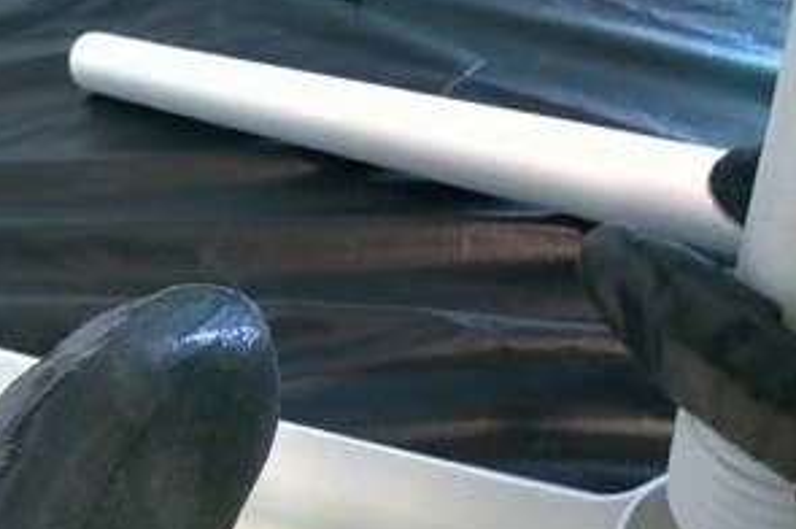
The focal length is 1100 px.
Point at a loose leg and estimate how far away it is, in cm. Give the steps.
Position in the image: (392, 125)
Edge pixels: (398, 171), (418, 92)
Span in pixels = sqrt((418 - 398)^2 + (171 - 92)^2) = 81 px
Real span: about 3.4 cm
Depth = focal length * real span / span in pixels = 1100 * 3.4 / 81 = 46.2 cm
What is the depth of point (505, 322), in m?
0.38
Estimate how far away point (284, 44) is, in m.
0.54
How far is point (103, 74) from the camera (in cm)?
47.9
